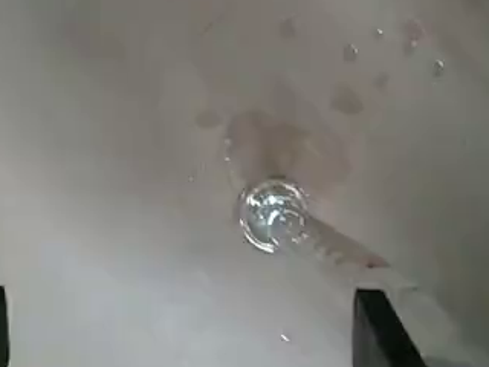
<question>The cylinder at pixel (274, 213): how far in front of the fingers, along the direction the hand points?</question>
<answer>29.9 cm from the fingertips.</answer>
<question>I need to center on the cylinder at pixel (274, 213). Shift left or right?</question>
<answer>My answer: right.</answer>
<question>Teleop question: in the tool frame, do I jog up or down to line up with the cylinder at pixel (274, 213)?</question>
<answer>The gripper should go down.</answer>
